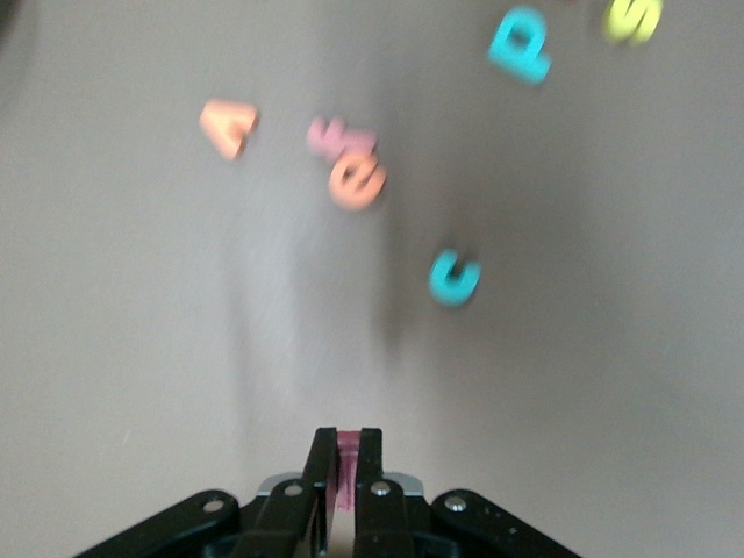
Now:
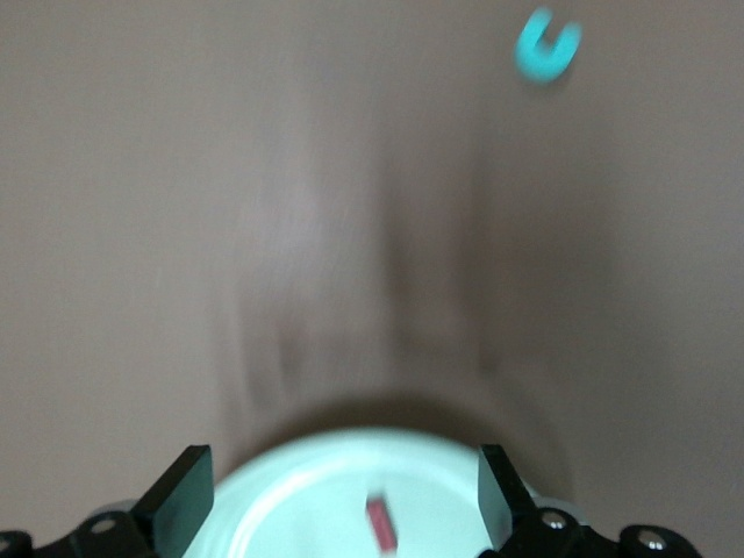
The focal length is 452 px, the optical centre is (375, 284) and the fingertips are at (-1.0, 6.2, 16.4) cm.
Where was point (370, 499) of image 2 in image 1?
out of view
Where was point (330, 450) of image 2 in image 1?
out of view
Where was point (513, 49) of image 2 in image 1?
[427, 283]
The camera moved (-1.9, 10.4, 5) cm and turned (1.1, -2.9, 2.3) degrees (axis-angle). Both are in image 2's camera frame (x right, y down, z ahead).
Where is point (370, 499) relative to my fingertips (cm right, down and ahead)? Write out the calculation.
Match in image 1: out of view, so can't triangulate
Depth: about 21.2 cm
Right of the camera = (x - centre x) * depth / focal length = (370 - 375) * 21.2 / 452 = -0.2 cm
Down from the camera = (y - centre y) * depth / focal length = (499 - 284) * 21.2 / 452 = 10.1 cm
Offset = (right, down, depth) - fingertips = (-0.2, 10.1, 21.2) - (-1.0, 6.2, 16.4) = (0.8, 3.9, 4.8) cm
Is that point where the fingertips would close? no
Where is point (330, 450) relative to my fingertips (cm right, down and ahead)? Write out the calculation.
Match in image 1: out of view, so can't triangulate
Depth: about 19.9 cm
Right of the camera = (x - centre x) * depth / focal length = (330 - 375) * 19.9 / 452 = -2.0 cm
Down from the camera = (y - centre y) * depth / focal length = (450 - 284) * 19.9 / 452 = 7.3 cm
Offset = (right, down, depth) - fingertips = (-2.0, 7.3, 19.9) - (-1.0, 6.2, 16.4) = (-1.0, 1.1, 3.5) cm
Is that point where the fingertips would close? no
